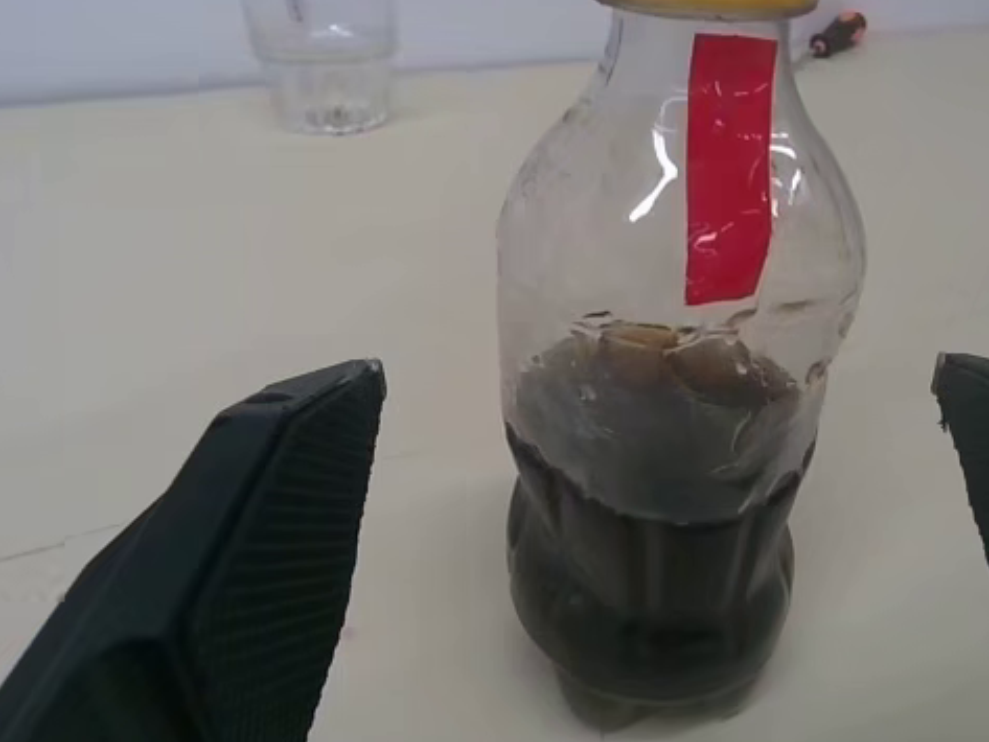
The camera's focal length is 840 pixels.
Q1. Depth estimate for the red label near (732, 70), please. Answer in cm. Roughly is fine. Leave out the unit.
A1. 12

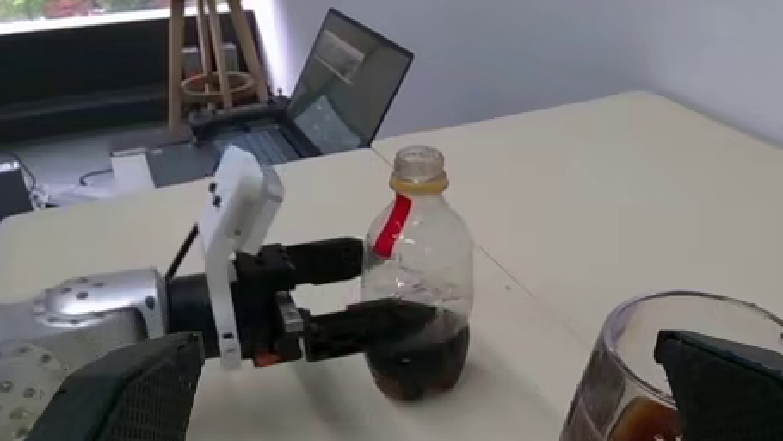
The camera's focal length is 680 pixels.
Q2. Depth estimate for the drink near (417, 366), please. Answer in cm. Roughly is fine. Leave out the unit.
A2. 41

